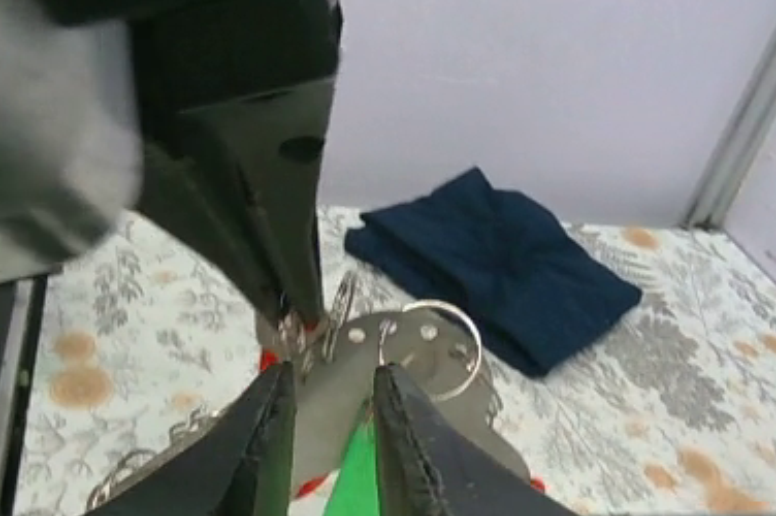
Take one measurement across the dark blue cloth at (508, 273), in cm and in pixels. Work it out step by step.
Real span ≈ 20.8 cm
Opposite edges: (407, 203), (600, 337)
Span in the image = sqrt((600 - 407)^2 + (337 - 203)^2) = 235 px
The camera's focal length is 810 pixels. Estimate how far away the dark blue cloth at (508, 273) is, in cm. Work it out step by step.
Depth = focal length * real span / span in the image = 810 * 20.8 / 235 = 71.7 cm
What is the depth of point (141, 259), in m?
0.650
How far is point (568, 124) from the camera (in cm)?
85.4
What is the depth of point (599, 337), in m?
0.682
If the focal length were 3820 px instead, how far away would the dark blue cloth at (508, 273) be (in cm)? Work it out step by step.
Depth = focal length * real span / span in the image = 3820 * 20.8 / 235 = 338.1 cm
